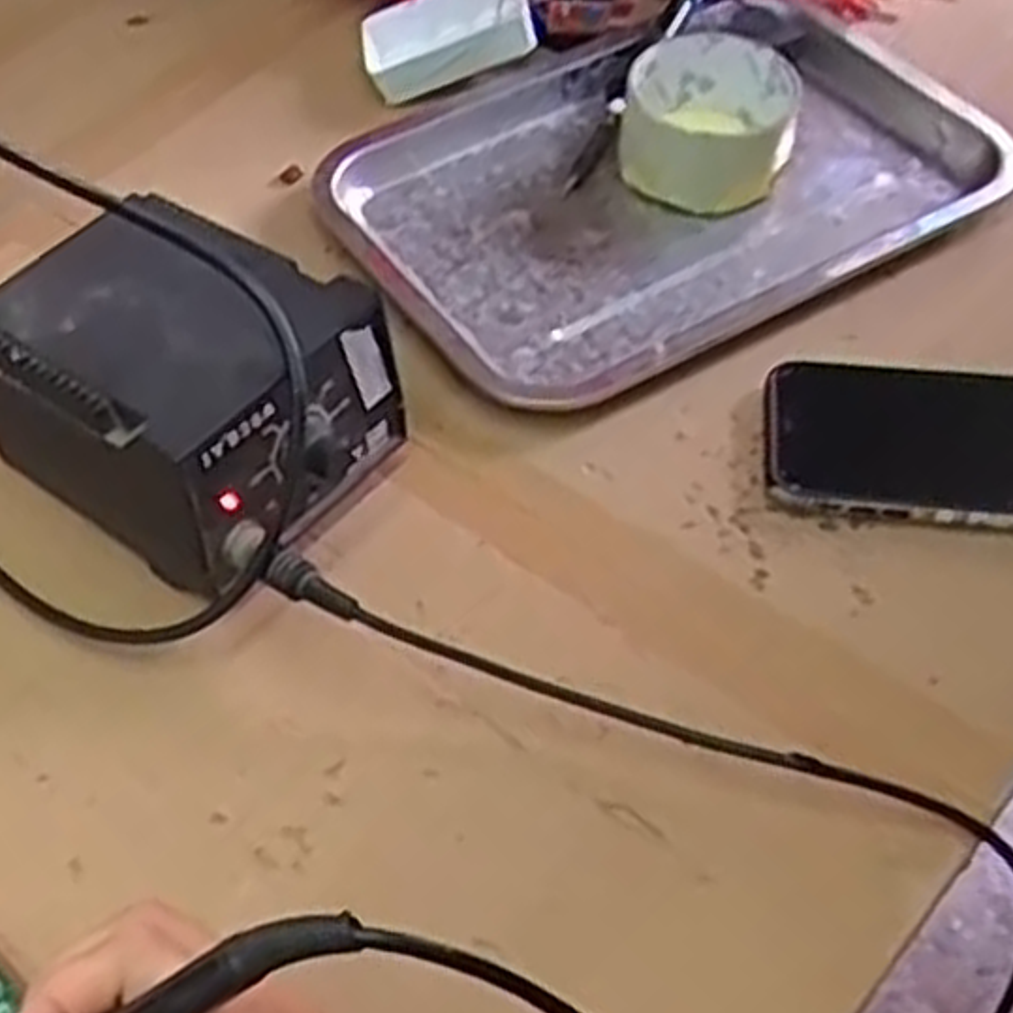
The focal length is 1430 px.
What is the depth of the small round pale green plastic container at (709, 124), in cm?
70.2
